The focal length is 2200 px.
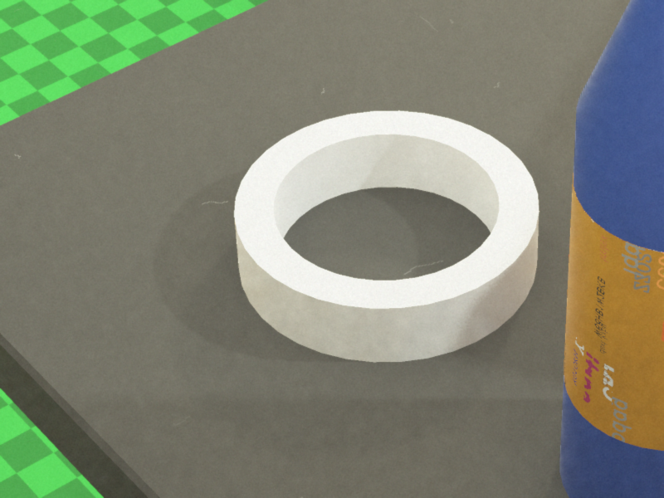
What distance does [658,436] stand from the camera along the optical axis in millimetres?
625

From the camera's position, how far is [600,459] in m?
0.643

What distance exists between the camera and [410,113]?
776 mm

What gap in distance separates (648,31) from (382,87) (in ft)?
0.914

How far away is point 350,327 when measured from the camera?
0.709 meters

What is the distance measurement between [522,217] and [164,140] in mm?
149

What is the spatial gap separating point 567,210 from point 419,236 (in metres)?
0.053

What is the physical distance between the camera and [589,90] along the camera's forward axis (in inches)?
22.89

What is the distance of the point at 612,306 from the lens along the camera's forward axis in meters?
0.602

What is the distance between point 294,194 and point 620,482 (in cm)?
17.7

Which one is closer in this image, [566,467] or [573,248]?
[573,248]

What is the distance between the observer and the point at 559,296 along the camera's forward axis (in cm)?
73.7

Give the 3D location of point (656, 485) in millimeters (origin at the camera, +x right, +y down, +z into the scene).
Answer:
(94, 69, 639)

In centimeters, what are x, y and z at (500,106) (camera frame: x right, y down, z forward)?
(6.2, -5.3, 81.6)

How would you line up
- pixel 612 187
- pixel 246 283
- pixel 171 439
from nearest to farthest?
pixel 612 187 → pixel 171 439 → pixel 246 283

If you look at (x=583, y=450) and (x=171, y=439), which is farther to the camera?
(x=171, y=439)

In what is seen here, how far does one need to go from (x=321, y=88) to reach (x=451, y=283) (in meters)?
0.146

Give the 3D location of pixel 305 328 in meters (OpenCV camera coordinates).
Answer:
(-0.009, 0.026, 0.718)

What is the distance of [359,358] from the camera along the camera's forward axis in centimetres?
71.7

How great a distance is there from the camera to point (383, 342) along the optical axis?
2.332ft

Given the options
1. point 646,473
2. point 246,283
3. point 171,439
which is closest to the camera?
point 646,473

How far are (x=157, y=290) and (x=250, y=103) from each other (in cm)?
10.6
